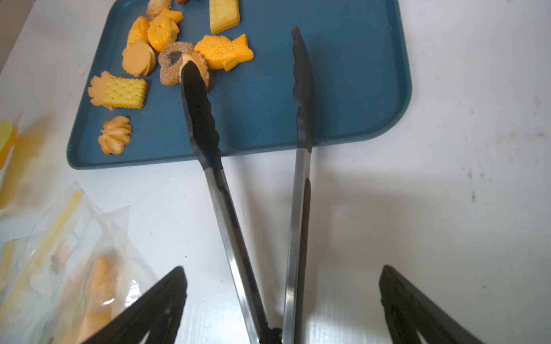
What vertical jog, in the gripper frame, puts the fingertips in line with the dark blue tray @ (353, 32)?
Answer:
up 11.2 cm
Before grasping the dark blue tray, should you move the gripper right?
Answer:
yes
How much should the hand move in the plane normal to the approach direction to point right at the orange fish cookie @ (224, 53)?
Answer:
left 5.7 cm and up 9.9 cm
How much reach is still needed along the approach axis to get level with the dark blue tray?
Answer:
14.2 cm
